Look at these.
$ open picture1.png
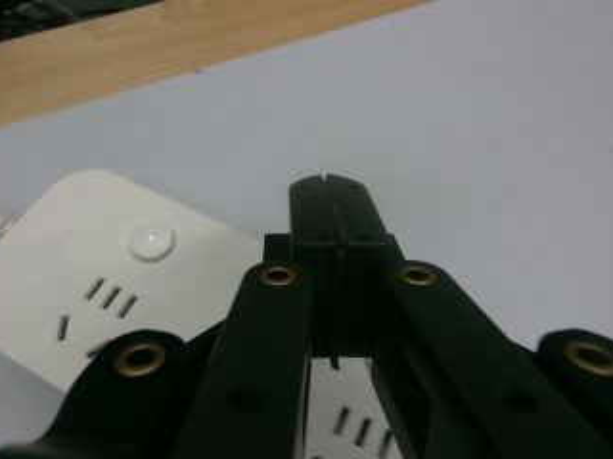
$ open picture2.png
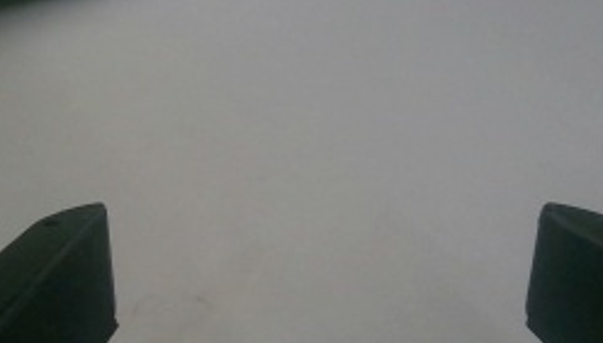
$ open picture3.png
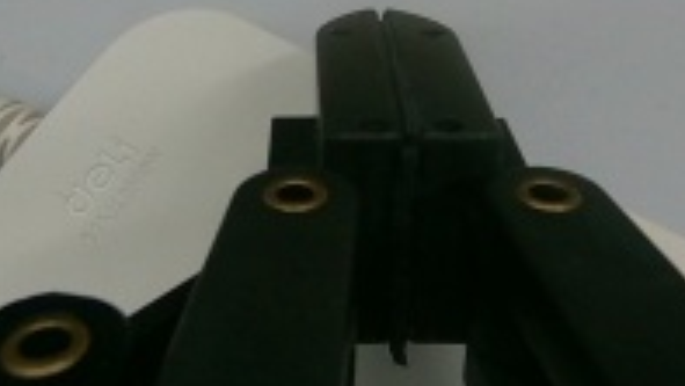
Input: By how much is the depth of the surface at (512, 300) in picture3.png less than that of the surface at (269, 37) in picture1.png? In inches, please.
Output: 7.7 inches.
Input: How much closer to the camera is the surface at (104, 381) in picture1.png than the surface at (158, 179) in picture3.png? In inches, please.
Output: 2.1 inches.
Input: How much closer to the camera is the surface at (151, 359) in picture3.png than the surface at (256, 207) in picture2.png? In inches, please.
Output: 6.2 inches.
